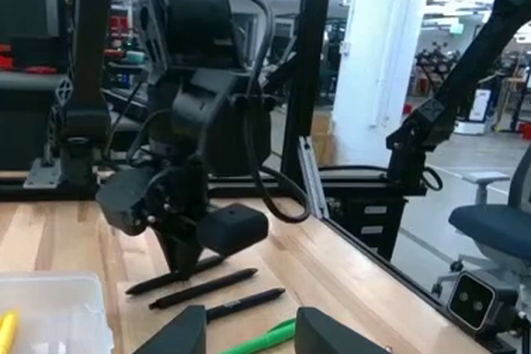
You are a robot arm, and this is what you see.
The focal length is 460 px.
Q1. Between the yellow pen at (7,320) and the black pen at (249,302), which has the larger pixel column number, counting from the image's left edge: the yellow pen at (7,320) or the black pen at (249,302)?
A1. the black pen

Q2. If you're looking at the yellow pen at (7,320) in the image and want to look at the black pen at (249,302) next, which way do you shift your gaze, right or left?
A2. right

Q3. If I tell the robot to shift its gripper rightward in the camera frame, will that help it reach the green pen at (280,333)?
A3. yes

